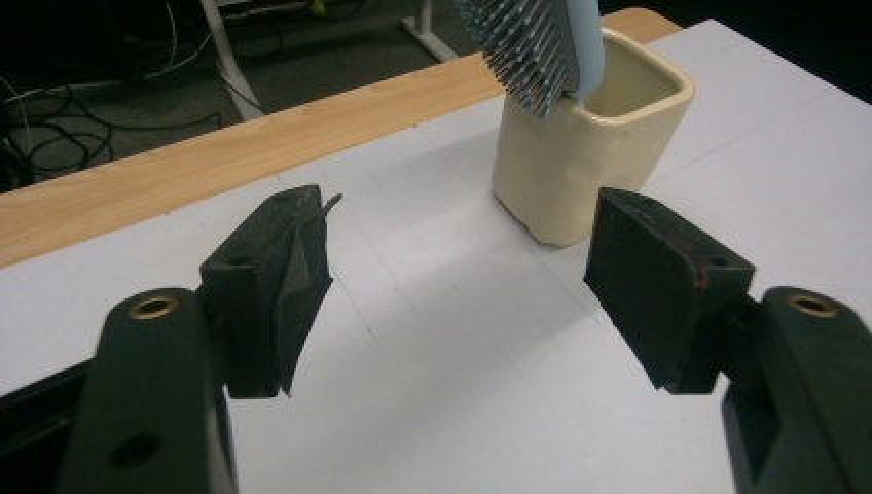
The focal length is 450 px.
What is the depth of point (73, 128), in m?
1.34
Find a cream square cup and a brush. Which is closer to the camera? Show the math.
Cream square cup: pixel (595, 147), depth ≈ 22.8 cm
Brush: pixel (537, 36), depth ≈ 18.8 cm
Compare the depths: 18.8 < 22.8
Closer: brush
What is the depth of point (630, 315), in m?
0.10
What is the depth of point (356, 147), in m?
0.36
